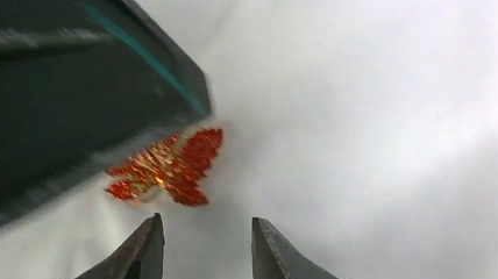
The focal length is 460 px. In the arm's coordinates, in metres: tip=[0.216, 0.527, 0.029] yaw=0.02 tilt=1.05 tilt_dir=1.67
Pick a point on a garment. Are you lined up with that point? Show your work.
Garment: at (384, 37)
Where the gripper would land, going straight down: (210, 231)
Offset right in the picture ≈ 0.062 m
Offset up in the picture ≈ 0.068 m
Picture right, in the arm's axes = (cos(yaw), sin(yaw)) = (cos(0.02), sin(0.02)) = (1.000, 0.020)
Picture up, in the arm's axes = (-sin(yaw), cos(yaw)) = (-0.020, 1.000)
Move = offset right × picture right + offset up × picture up = 0.062 × (1.000, 0.020) + 0.068 × (-0.020, 1.000) = (0.061, 0.069) m
Goal = tip + move = (0.216, 0.527) + (0.061, 0.069) = (0.277, 0.596) m
Length of the move = √(0.061² + 0.069²) = 0.092 m
Lined up (within 0.02 m)? 0.092 ≥ 0.02, so no
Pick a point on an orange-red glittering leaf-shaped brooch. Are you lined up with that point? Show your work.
Orange-red glittering leaf-shaped brooch: at (172, 165)
Where the gripper would land, going straight down: (210, 231)
Offset right in the picture ≈ -0.014 m
Offset up in the picture ≈ 0.024 m
Picture right, in the arm's axes = (cos(yaw), sin(yaw)) = (cos(0.02), sin(0.02)) = (1.000, 0.020)
Picture up, in the arm's axes = (-sin(yaw), cos(yaw)) = (-0.020, 1.000)
Move = offset right × picture right + offset up × picture up = -0.014 × (1.000, 0.020) + 0.024 × (-0.020, 1.000) = (-0.014, 0.024) m
Goal = tip + move = (0.216, 0.527) + (-0.014, 0.024) = (0.202, 0.551) m
Length of the move = √((-0.014)² + 0.024²) = 0.028 m
Lined up (within 0.02 m)? 0.028 ≥ 0.02, so no
